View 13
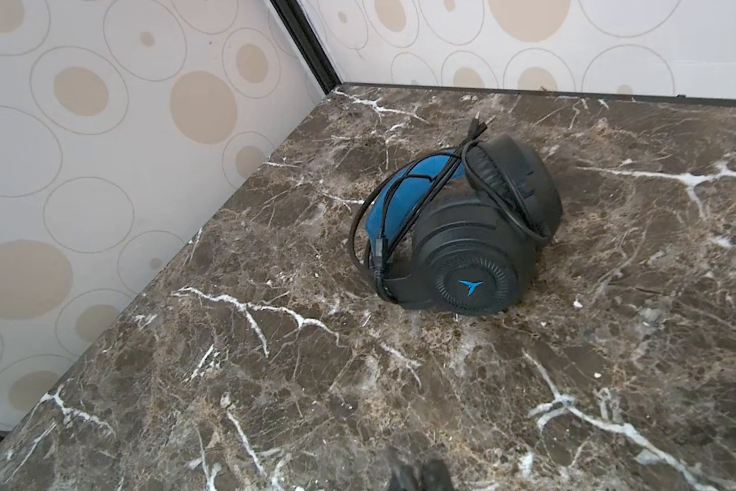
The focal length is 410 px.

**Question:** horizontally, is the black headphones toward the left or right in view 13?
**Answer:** Right.

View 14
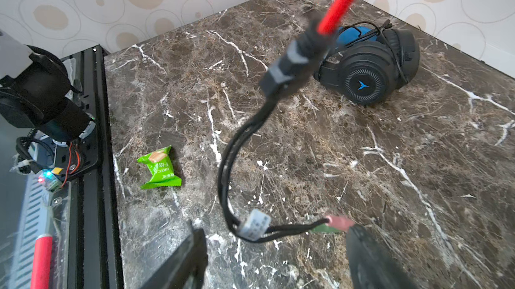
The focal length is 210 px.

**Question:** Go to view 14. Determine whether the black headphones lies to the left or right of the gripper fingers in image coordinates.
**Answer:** Right.

